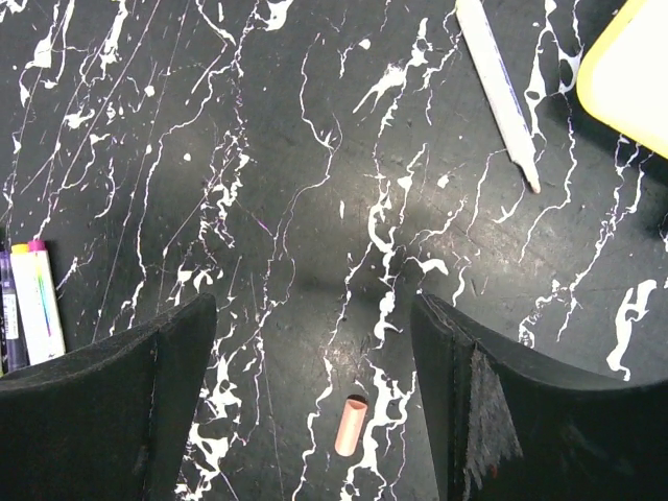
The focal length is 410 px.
(1) In a horizontally mirrored copy of this shot, the brownish-pink cap seen at (353, 409) sits on which side of the pink cap seen at (36, 245), right or left?
Solution: Left.
(2) An instruction says 'move ___ from the pink cap seen at (36, 245) to reach the brownish-pink cap seen at (353, 409)' in the camera's view. Which word would make it wrong, left or right?
Solution: Left.
(3) Suppose the picture is drawn on a screen starting at its top row. Which shows up first, the pink cap seen at (36, 245) or the brownish-pink cap seen at (353, 409)?
Solution: The pink cap.
